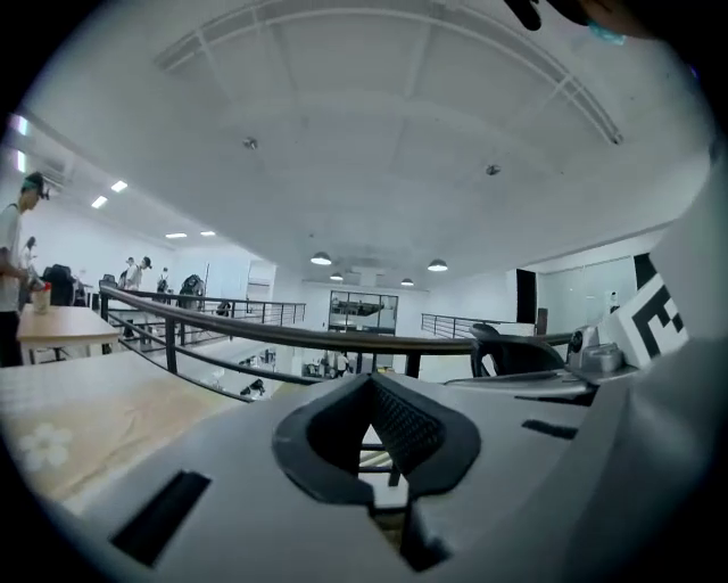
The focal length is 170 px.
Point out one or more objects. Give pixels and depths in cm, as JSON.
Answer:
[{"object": "black railing", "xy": [229, 325], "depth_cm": 69.5}]

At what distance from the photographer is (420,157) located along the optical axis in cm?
240.6

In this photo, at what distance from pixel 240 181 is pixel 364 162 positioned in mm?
2340

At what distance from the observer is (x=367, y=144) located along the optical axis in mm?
2276

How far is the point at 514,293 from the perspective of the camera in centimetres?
335.7

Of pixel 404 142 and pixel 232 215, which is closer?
pixel 404 142

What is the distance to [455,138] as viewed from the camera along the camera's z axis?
1894 millimetres

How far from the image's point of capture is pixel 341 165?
9.022ft

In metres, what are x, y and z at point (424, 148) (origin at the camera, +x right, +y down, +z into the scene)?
(0.944, -2.229, 2.209)

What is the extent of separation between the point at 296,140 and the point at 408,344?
3302mm

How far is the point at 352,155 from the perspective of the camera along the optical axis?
8.269ft

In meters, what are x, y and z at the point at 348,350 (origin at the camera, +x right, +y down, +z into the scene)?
(-0.071, 0.263, 0.711)

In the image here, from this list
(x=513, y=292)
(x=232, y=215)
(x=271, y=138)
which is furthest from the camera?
(x=513, y=292)

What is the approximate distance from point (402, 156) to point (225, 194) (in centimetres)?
316.0

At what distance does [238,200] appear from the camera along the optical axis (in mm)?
2689

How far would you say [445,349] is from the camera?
0.729 m

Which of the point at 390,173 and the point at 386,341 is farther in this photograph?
the point at 390,173

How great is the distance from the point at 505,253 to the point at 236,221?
5744mm
